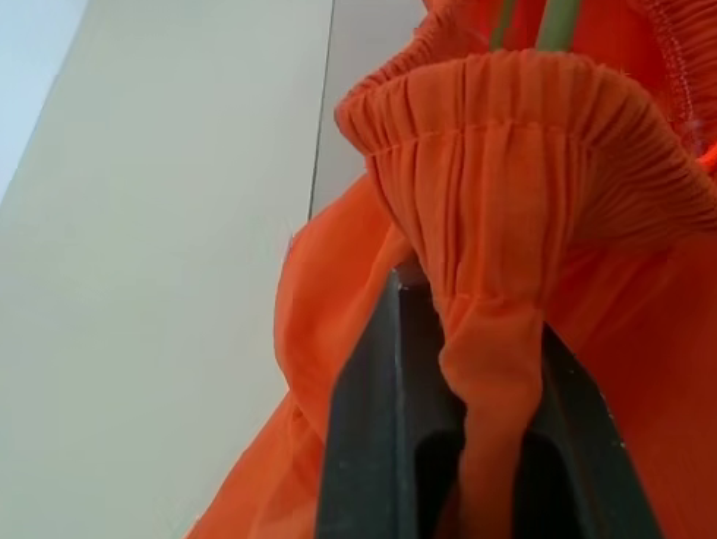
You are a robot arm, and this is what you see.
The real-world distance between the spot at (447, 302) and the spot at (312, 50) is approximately thirty-nine centimetres.
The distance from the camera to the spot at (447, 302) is six centimetres.
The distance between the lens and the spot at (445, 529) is six centimetres.
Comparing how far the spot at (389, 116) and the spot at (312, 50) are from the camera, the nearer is the spot at (389, 116).
